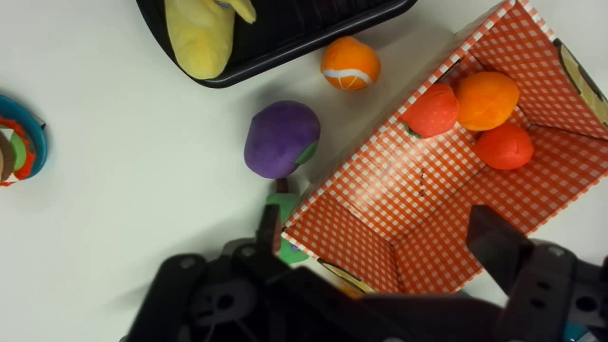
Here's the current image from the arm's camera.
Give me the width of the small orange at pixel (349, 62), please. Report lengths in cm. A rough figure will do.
Approximately 5 cm.
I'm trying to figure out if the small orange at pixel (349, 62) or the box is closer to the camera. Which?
Should be the small orange.
